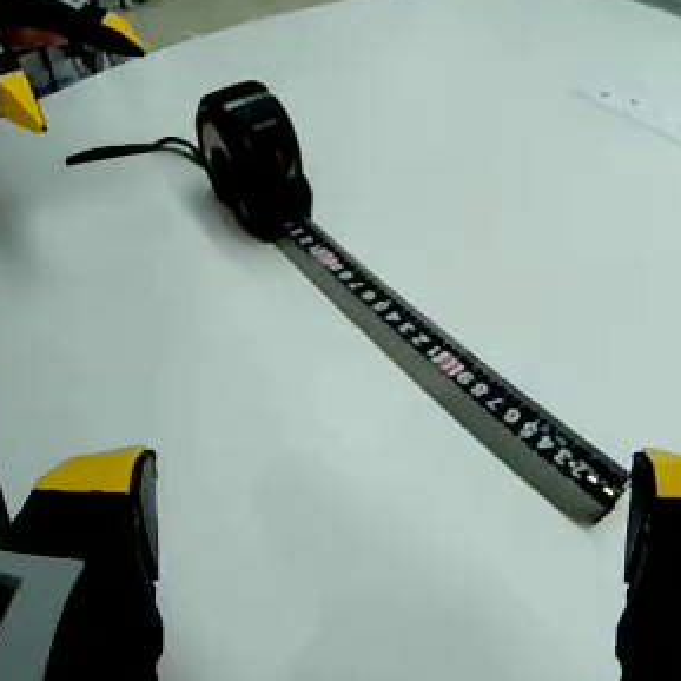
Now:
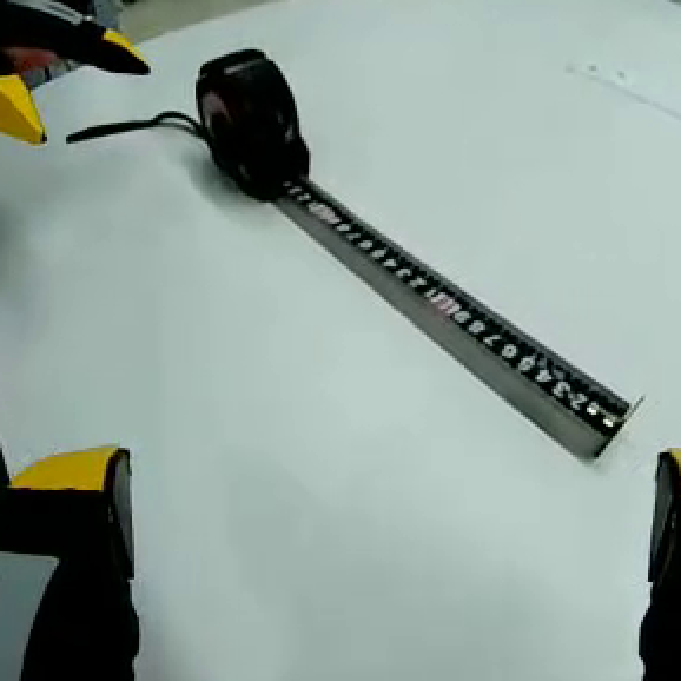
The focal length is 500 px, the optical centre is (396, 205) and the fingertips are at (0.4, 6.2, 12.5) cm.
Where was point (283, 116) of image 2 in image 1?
[284, 156]
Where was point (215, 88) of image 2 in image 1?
[215, 121]
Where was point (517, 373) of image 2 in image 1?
[518, 440]
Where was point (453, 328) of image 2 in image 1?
[455, 390]
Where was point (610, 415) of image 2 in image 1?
[610, 485]
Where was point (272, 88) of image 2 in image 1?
[272, 125]
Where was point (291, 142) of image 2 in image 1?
[292, 180]
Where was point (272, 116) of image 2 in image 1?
[272, 156]
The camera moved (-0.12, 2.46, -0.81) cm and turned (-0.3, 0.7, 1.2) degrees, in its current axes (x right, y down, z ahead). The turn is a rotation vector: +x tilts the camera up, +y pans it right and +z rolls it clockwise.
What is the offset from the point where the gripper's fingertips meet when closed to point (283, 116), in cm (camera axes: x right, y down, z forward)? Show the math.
In image 1: (284, 156)
Lens distortion: small
Corrected for the turn = (284, 156) rotated by (0.3, -0.7, -1.2) degrees = (276, 156)
Parallax in y = 156 - 116 = 40 px
Pixels from centre = 156 - 205 = -49 px
Depth = (focal length * move down - pixels from centre * move ahead) / parallax = (500 * 2.46 - (-49) * (-0.81)) / 40 = (1230 - 39.69) / 40 = 1190.31 / 40 = 29.8 cm
Right of the camera ~ -6.9 cm
Down from the camera ~ -5.5 cm
Offset = (right, down, depth) - fingertips = (-6.9, -5.5, 29.8) - (0.4, 6.2, 12.5) = (-7.3, -11.7, 17.3) cm
Between the fingers? no
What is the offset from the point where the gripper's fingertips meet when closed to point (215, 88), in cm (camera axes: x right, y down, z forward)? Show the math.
In image 1: (215, 121)
Lens distortion: too large to triangulate
Depth by eye ~ 30.7 cm
Right of the camera ~ -11.9 cm
Down from the camera ~ -7.7 cm
Offset = (right, down, depth) - fingertips = (-11.9, -7.7, 30.7) - (0.4, 6.2, 12.5) = (-12.3, -13.9, 18.2) cm
Between the fingers? no
